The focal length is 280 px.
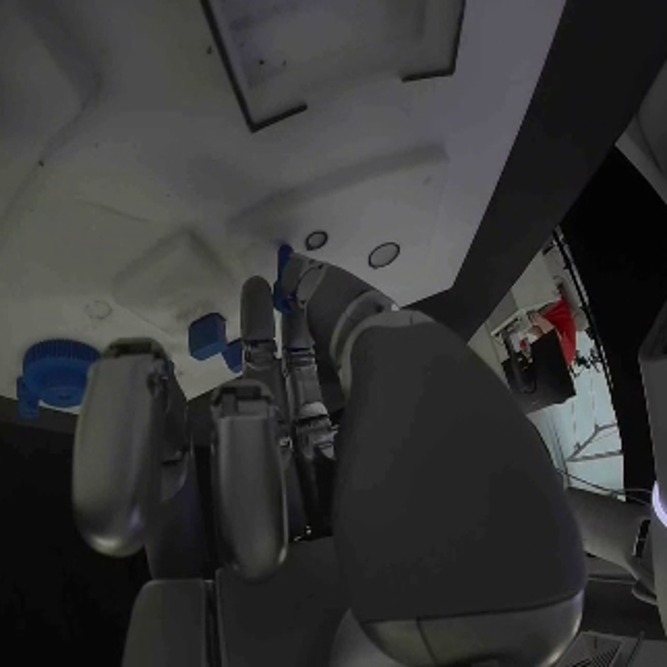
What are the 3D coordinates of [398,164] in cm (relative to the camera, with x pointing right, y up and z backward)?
(3.0, 6.6, -12.4)

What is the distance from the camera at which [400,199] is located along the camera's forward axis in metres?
0.143

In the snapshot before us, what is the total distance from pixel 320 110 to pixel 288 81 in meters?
0.032

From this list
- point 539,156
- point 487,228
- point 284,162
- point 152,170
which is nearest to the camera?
point 152,170

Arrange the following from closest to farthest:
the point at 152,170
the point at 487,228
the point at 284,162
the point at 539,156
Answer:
the point at 152,170 → the point at 284,162 → the point at 539,156 → the point at 487,228

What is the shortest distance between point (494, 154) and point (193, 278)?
181 mm

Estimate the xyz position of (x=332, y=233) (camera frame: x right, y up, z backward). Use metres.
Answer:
(-0.001, 0.044, -0.150)

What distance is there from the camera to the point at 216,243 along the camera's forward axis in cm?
13.4

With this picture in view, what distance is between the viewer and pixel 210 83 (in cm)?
7.6

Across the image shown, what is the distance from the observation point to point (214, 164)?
101mm

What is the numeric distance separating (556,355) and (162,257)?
6.469 feet

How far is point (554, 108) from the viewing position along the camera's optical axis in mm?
109

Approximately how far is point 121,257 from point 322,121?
4.14 inches

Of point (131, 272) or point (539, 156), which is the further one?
point (539, 156)

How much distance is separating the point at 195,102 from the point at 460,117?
0.373ft

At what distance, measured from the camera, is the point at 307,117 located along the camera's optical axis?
3.86 inches

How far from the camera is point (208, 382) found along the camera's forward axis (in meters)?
0.268

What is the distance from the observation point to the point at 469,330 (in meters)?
0.465

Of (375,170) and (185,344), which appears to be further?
(185,344)

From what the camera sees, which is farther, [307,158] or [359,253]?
[359,253]

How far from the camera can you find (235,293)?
168 mm

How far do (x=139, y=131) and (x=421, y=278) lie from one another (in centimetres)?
21.5

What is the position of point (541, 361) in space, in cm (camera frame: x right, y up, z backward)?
(136.2, -11.8, -149.4)
